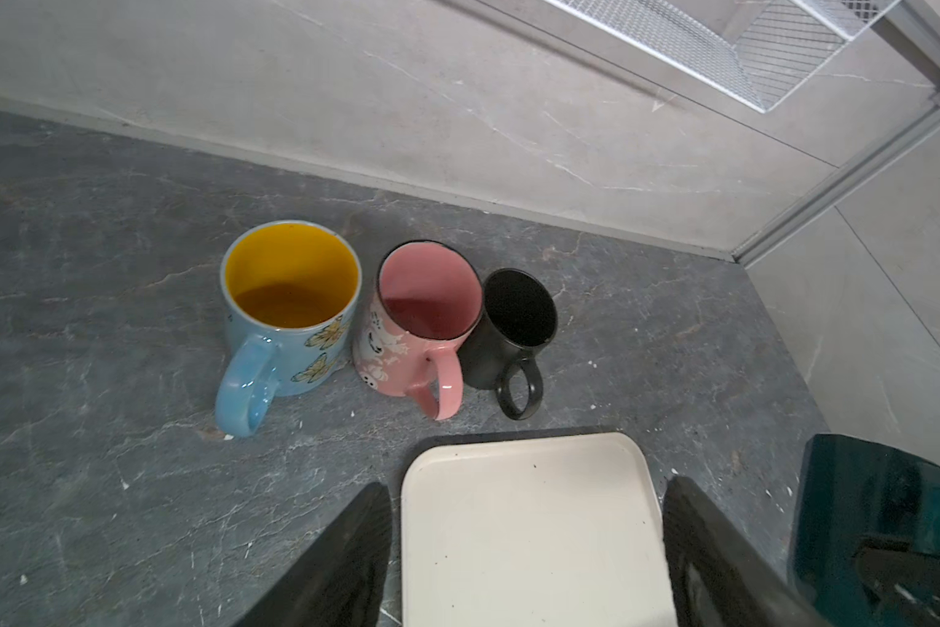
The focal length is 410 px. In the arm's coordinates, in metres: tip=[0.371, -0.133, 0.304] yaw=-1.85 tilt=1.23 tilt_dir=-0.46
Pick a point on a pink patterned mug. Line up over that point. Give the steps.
Pink patterned mug: pixel (399, 355)
Spot straight below the gripper: (344, 614)
Offset right in the picture ≈ -0.010 m (measured in the arm's xy plane; from this camera angle, the point appears right of the landing spot)
Offset up in the picture ≈ 0.143 m
Picture right, in the arm's axes = (cos(yaw), sin(yaw)) = (cos(-1.85), sin(-1.85)) = (-0.276, -0.961)
Picture up, in the arm's axes = (-sin(yaw), cos(yaw)) = (0.961, -0.276)
Move = offset right · picture right + offset up · picture up = -0.010 · (-0.276, -0.961) + 0.143 · (0.961, -0.276) = (0.140, -0.030) m
Goal = tip + move = (0.371, -0.133) + (0.140, -0.030) = (0.511, -0.163) m
Distance to move = √(0.140² + (-0.030)²) = 0.143 m
Lined up before moving (within 0.02 m)? 0.143 ≥ 0.02, so no
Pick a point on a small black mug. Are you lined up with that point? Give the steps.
Small black mug: pixel (494, 355)
Spot straight below the gripper: (344, 614)
Offset right in the picture ≈ 0.075 m
Offset up in the picture ≈ 0.172 m
Picture right, in the arm's axes = (cos(yaw), sin(yaw)) = (cos(-1.85), sin(-1.85)) = (-0.276, -0.961)
Picture up, in the arm's axes = (-sin(yaw), cos(yaw)) = (0.961, -0.276)
Move = offset right · picture right + offset up · picture up = 0.075 · (-0.276, -0.961) + 0.172 · (0.961, -0.276) = (0.145, -0.120) m
Goal = tip + move = (0.371, -0.133) + (0.145, -0.120) = (0.516, -0.253) m
Distance to move = √(0.145² + (-0.120)²) = 0.188 m
Lined up (within 0.02 m)? 0.188 ≥ 0.02, so no
